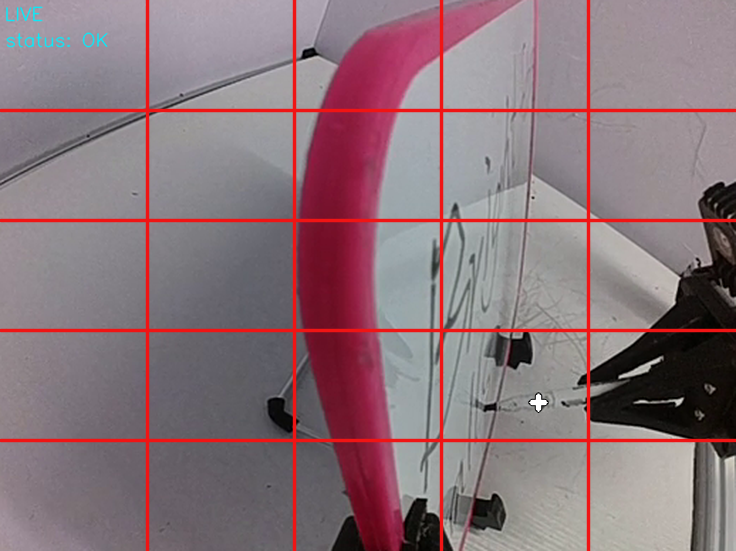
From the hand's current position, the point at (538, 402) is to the right.
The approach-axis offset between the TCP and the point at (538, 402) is 11.6 centimetres.
